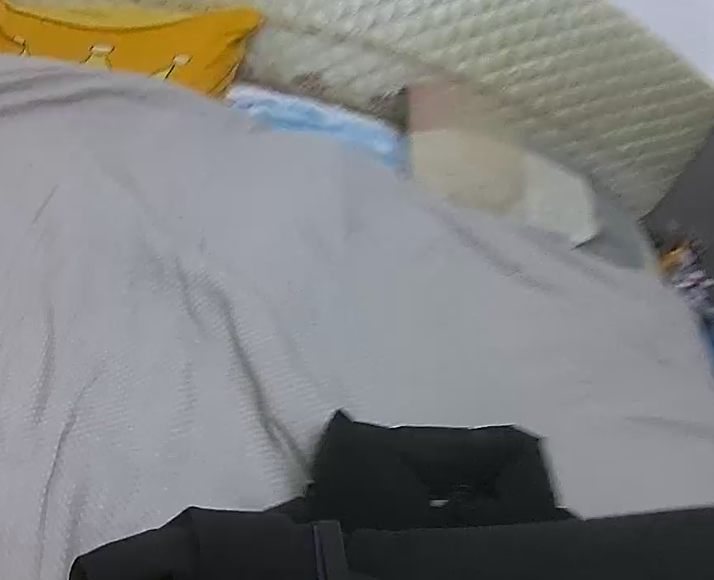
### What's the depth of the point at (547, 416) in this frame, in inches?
22.7 inches.

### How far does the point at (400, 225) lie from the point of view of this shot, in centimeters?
71.0 centimeters.

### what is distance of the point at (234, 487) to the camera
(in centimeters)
37.3 centimeters.

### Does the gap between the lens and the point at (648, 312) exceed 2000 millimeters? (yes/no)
No.

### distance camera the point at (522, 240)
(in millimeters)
837 millimeters.

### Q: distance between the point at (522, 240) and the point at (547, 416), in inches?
14.0 inches.

